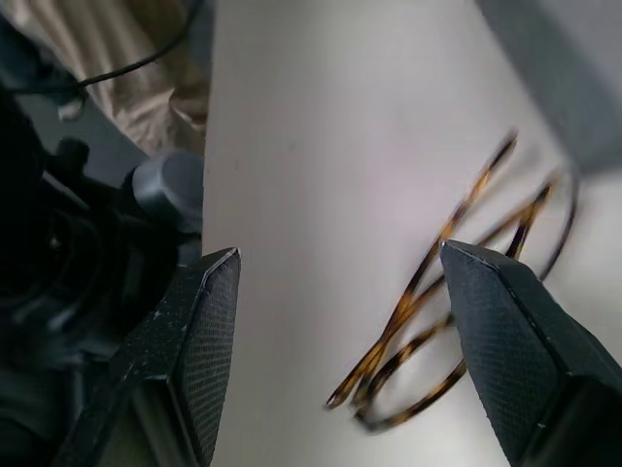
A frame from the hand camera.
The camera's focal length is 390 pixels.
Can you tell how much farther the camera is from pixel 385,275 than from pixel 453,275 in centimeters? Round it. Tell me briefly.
Just about 7cm.

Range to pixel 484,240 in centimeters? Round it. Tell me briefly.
That's 16cm.

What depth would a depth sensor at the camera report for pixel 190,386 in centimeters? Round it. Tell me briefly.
About 6cm.

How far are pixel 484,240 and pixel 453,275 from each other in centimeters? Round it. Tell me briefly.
The distance is about 7cm.

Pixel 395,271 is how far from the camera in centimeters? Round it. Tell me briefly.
The camera is 17cm from pixel 395,271.

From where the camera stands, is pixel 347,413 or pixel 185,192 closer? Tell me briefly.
I'd say pixel 347,413.

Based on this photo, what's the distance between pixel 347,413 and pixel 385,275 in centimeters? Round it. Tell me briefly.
The distance is about 6cm.

